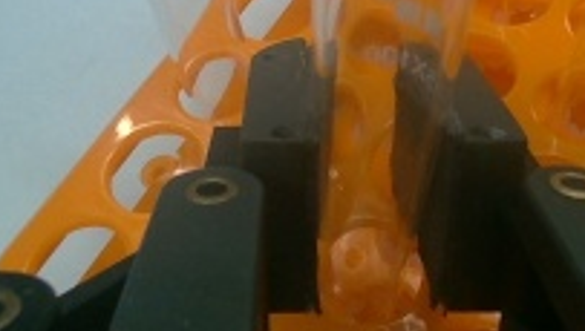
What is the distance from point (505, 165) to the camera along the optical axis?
0.079 m

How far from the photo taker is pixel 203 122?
0.409 ft

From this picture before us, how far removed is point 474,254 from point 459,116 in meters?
0.018

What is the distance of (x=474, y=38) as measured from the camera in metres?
0.126

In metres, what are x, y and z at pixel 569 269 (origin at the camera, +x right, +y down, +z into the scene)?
(0.028, 0.010, 0.063)

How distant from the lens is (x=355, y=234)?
3.47 inches

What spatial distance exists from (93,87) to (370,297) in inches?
5.55

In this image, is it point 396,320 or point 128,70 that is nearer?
point 396,320

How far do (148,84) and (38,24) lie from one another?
114 millimetres

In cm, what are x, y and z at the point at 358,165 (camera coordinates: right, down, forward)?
(0.9, 0.0, 8.2)

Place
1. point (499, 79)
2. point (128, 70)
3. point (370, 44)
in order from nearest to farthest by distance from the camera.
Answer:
point (370, 44) < point (499, 79) < point (128, 70)

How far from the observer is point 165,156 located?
0.128m

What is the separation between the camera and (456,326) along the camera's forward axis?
0.286 feet

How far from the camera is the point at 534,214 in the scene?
7.2 centimetres

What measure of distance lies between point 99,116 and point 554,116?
0.135 metres

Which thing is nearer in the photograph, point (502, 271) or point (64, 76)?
point (502, 271)

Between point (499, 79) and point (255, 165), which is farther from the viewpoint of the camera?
point (499, 79)

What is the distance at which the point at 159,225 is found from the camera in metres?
0.071

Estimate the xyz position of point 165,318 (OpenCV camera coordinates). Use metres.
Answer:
(-0.011, 0.014, 0.059)

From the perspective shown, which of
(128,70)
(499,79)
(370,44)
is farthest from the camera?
(128,70)

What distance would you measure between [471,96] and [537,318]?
0.030 meters

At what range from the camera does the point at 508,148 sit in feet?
0.256
